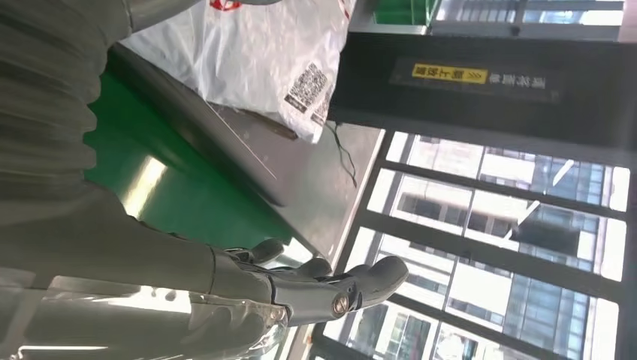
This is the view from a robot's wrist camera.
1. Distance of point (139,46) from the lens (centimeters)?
18 centimeters.
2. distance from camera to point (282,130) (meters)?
0.32 meters.
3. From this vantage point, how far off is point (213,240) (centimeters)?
39 centimeters.
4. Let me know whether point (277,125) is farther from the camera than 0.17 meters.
Yes.
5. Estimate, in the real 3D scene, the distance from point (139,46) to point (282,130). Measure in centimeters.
16 centimeters.
